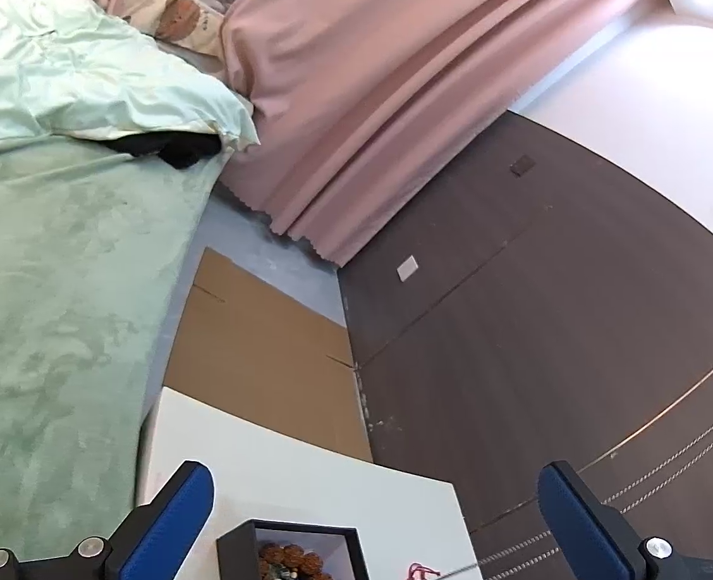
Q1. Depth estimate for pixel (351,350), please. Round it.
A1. The camera is 151cm from pixel (351,350).

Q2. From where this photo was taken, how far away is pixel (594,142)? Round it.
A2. About 113cm from the camera.

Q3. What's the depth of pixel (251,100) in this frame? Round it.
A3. Close to 135cm.

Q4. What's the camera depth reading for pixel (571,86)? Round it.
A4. The camera is 140cm from pixel (571,86).

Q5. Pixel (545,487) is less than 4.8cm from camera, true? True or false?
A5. False.

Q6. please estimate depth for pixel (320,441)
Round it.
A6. It's 103cm away.

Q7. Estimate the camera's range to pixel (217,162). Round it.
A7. I'd say 75cm.

